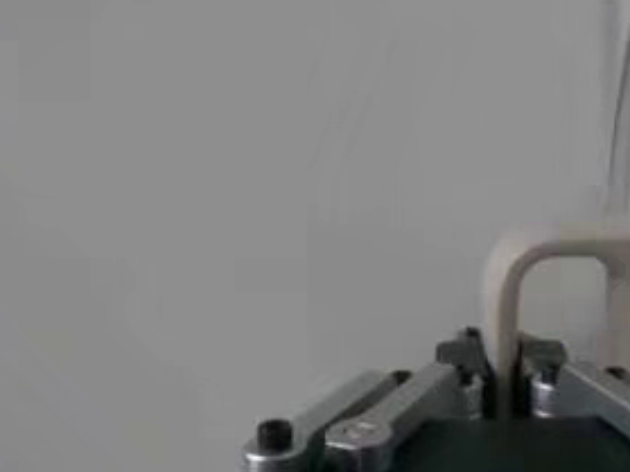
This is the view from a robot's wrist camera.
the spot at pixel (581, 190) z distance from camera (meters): 0.590
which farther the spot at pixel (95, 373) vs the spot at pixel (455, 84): spot at pixel (95, 373)
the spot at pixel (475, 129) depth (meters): 0.583
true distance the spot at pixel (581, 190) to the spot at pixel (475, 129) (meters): 0.104
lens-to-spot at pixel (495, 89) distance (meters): 0.571
